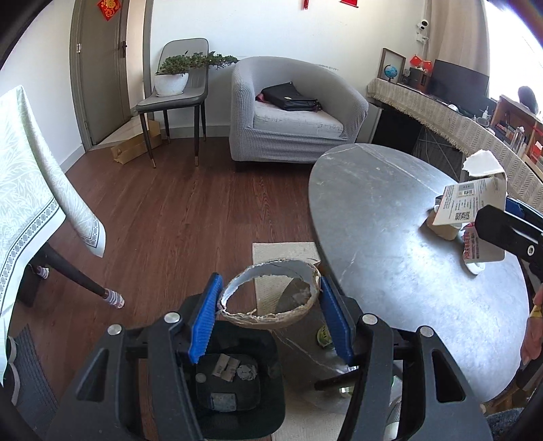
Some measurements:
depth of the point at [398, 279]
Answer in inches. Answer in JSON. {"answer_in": 5.9}
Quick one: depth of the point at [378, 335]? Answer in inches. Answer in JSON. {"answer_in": 2.4}
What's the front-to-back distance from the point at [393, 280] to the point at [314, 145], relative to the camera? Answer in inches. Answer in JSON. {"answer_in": 34.3}
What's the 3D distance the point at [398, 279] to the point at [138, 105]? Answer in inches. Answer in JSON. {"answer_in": 52.4}
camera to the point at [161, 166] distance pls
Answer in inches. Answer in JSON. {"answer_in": 46.1}
